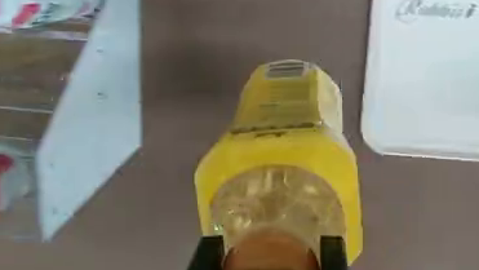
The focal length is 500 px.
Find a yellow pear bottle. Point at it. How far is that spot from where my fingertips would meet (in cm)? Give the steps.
Where the fingertips would meet: at (275, 257), depth: about 15.6 cm
Yellow pear bottle: at (276, 184), depth: about 16.6 cm
Ahead = object depth - fingertip depth = 16.6 - 15.6 = 1.0 cm
Right of the fingertips: about 0.0 cm
Down from the fingertips: about -2.1 cm
Straight-line distance = sqrt(ahead^2 + right^2 + down^2) = sqrt(1.0^2 + 0.0^2 + (-2.1)^2) = 2.3 cm
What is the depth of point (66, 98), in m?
0.42
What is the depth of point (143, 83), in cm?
60.4
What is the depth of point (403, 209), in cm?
62.5
